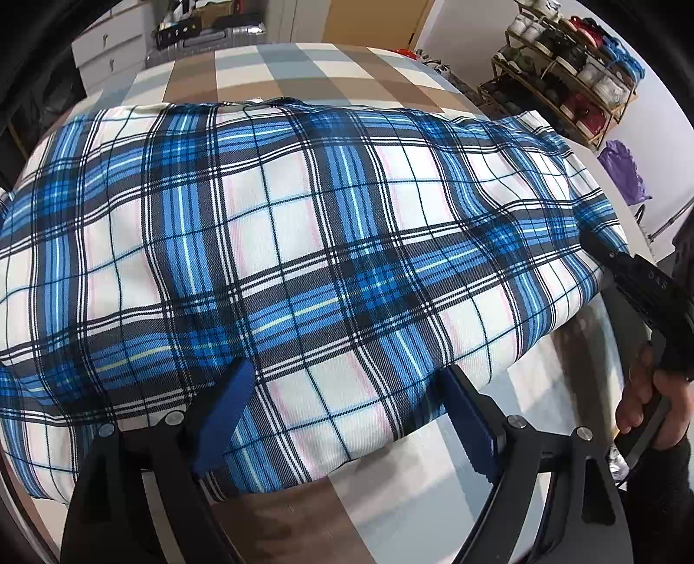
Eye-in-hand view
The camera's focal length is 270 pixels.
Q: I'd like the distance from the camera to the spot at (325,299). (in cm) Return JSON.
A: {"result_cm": 11.2}
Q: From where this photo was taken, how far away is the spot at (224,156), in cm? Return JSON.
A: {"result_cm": 10.8}
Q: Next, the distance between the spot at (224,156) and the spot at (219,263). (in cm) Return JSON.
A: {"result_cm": 5.5}
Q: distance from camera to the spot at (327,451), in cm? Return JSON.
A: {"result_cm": 9.6}
